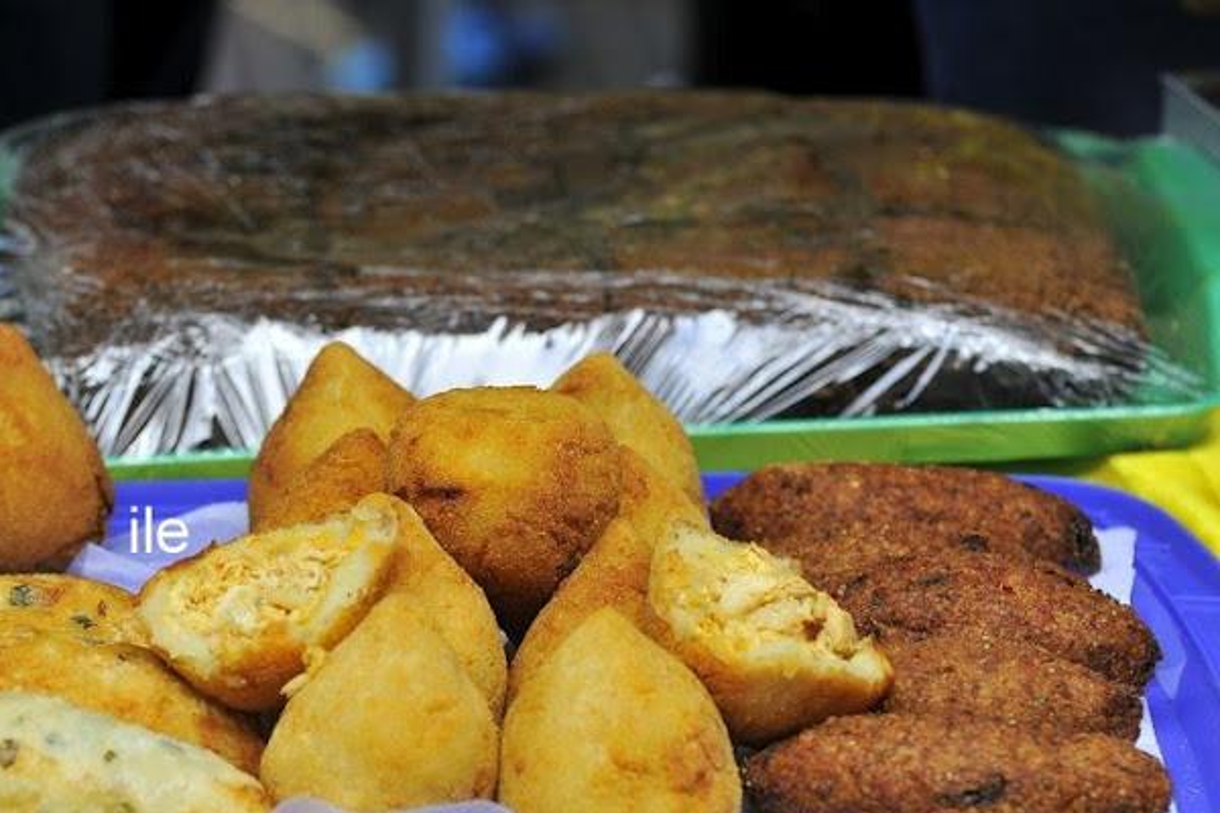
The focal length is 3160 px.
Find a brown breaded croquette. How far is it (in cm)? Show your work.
Location: (952, 779)
Edges: (745, 779), (1168, 783)
Apparent size = √((1168 - 745)² + (783 - 779)²) = 423 px
Real size ≈ 10.3 cm
Depth = focal length · real size / apparent size = 3160 · 10.3 / 423 = 76.9 cm
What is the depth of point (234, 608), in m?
0.80
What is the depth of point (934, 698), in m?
0.81
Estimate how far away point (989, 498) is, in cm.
94.3
